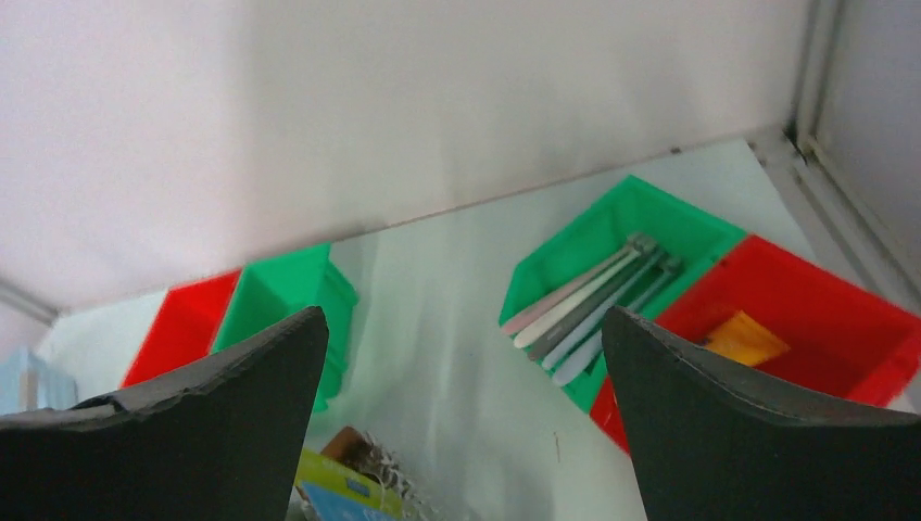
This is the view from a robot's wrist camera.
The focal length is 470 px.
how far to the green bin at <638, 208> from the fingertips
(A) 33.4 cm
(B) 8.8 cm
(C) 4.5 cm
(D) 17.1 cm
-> (A)
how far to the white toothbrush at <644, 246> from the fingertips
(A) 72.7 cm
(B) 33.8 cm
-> (B)
